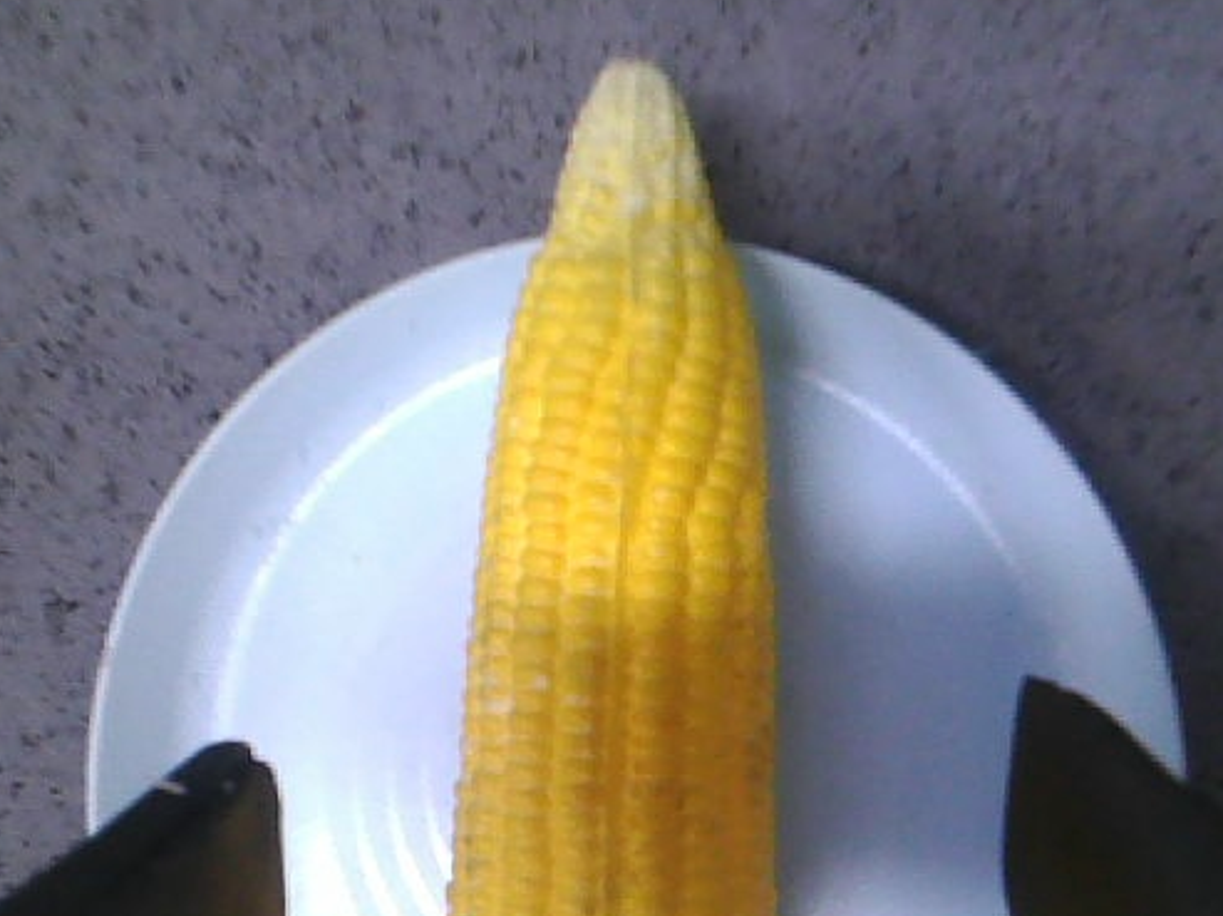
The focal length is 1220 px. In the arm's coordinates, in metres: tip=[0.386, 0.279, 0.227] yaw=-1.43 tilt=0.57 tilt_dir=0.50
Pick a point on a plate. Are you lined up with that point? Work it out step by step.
Plate: pixel (291, 621)
Spot straight below the gripper: (754, 777)
Offset right in the image ≈ -0.091 m
Offset up in the image ≈ 0.028 m
Image right, in the arm's axes = (cos(yaw), sin(yaw)) = (cos(-1.43), sin(-1.43)) = (0.140, -0.990)
Image up, in the arm's axes = (-sin(yaw), cos(yaw)) = (0.990, 0.140)
Move = offset right × image right + offset up × image up = -0.091 × (0.140, -0.990) + 0.028 × (0.990, 0.140) = (0.015, 0.094) m
New position = tip + move = (0.386, 0.279) + (0.015, 0.094) = (0.401, 0.373) m
Distance to move = √(0.015² + 0.094²) = 0.095 m
Lined up (within 0.02 m)? 0.095 ≥ 0.02, so no
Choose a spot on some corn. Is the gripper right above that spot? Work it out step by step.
Corn: pixel (611, 899)
Spot straight below the gripper: (754, 777)
Offset right in the image ≈ -0.019 m
Offset up in the image ≈ -0.015 m
Image right, in the arm's axes = (cos(yaw), sin(yaw)) = (cos(-1.43), sin(-1.43)) = (0.140, -0.990)
Image up, in the arm's axes = (-sin(yaw), cos(yaw)) = (0.990, 0.140)
Move = offset right × image right + offset up × image up = -0.019 × (0.140, -0.990) + (-0.015) × (0.990, 0.140) = (-0.018, 0.017) m
New position = tip + move = (0.386, 0.279) + (-0.018, 0.017) = (0.368, 0.296) m
Distance to move = √((-0.018)² + 0.017²) = 0.025 m
Lined up (within 0.02 m)? 0.025 ≥ 0.02, so no
